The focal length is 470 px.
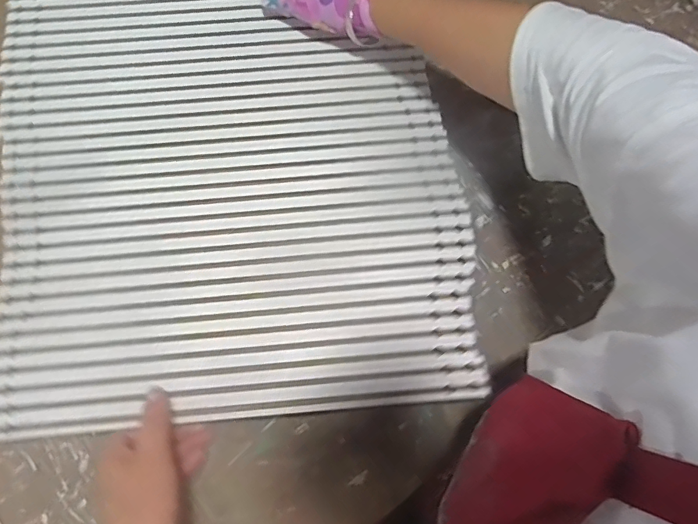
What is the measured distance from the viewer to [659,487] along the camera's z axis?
0.636 ft

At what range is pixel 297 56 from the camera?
0.473m

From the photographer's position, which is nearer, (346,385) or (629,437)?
(629,437)

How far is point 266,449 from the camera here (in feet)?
1.445

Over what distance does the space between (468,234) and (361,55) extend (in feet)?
0.721

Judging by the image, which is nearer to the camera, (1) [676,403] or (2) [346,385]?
(1) [676,403]

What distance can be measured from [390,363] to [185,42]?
15.58 inches

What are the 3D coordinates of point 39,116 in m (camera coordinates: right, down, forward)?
(-0.310, -0.148, 0.454)

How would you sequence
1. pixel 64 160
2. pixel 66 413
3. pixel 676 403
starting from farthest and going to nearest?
pixel 64 160, pixel 66 413, pixel 676 403

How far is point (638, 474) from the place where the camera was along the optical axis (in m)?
0.203

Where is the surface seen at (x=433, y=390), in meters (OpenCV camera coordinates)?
(0.072, 0.107, 0.412)

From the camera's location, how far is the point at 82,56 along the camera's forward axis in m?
0.473

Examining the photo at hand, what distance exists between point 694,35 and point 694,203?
0.473 metres

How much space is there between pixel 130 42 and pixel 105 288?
10.47 inches

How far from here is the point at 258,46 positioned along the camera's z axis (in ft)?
1.569

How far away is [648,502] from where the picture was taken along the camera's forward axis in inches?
7.67

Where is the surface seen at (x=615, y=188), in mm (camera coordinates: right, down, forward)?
(152, -43, 265)

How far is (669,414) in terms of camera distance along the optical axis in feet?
0.651

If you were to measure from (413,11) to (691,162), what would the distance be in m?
0.259

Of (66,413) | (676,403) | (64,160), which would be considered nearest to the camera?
(676,403)

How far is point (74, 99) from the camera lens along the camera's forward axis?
0.462 meters

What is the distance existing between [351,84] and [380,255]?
0.186m

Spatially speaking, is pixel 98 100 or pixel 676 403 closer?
pixel 676 403
